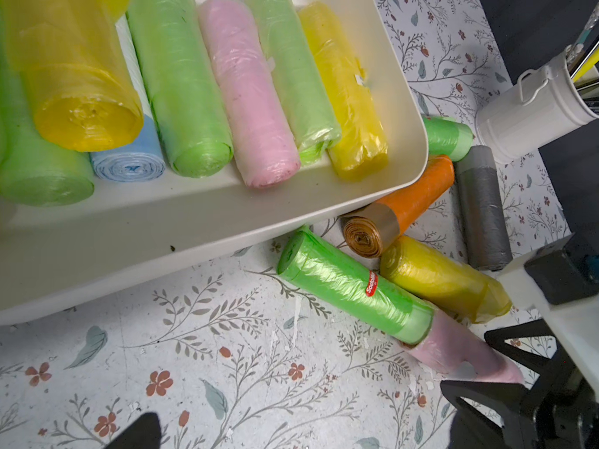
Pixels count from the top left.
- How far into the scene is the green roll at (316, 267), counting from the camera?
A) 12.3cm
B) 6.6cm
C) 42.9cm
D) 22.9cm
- D
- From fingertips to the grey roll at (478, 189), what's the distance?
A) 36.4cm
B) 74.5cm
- A
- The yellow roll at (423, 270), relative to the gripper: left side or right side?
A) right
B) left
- A
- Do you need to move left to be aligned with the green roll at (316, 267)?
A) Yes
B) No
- B
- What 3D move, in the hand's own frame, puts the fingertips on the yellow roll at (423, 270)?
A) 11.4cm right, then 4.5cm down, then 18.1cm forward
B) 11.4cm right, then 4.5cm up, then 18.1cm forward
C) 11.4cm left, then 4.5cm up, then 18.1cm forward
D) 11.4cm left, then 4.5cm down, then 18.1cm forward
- A
